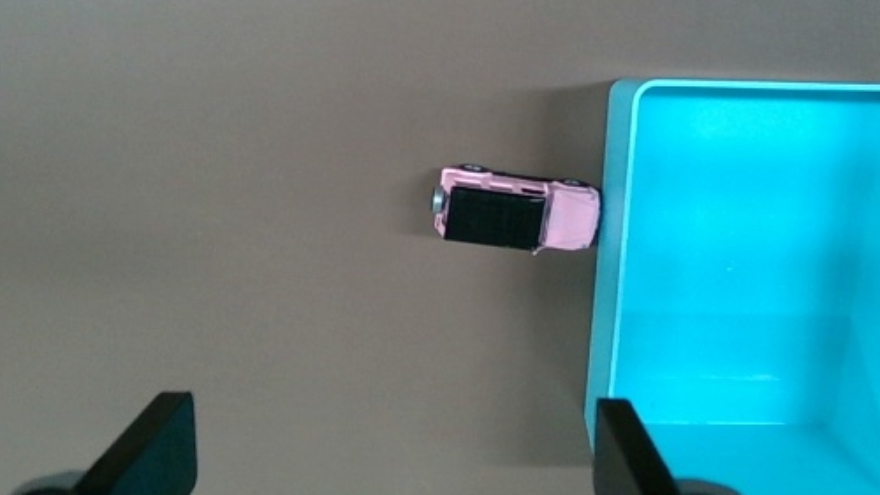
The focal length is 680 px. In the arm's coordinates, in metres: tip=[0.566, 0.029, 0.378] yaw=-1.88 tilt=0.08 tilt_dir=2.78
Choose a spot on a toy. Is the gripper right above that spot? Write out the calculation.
Toy: pixel (483, 206)
Going straight down, the gripper lands at: (428, 143)
Offset right in the image ≈ 0.040 m
Offset up in the image ≈ -0.041 m
Image right, in the arm's axes = (cos(yaw), sin(yaw)) = (cos(-1.88), sin(-1.88)) = (-0.304, -0.953)
Image up, in the arm's axes = (-sin(yaw), cos(yaw)) = (0.953, -0.304)
Move = offset right × image right + offset up × image up = 0.040 × (-0.304, -0.953) + (-0.041) × (0.953, -0.304) = (-0.051, -0.026) m
Goal = tip + move = (0.566, 0.029) + (-0.051, -0.026) = (0.515, 0.003) m
Distance to move = √((-0.051)² + (-0.026)²) = 0.057 m
Lined up (within 0.02 m)? 0.057 ≥ 0.02, so no
